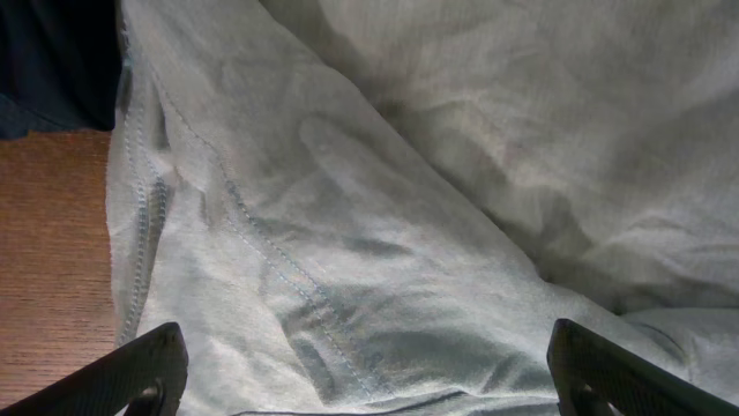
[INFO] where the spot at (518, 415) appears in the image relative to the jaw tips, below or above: Below
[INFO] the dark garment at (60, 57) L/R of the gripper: Left
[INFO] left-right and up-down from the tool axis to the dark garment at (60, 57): 8 cm left and 6 cm up
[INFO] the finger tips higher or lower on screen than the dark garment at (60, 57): Lower
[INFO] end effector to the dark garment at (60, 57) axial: 4 cm
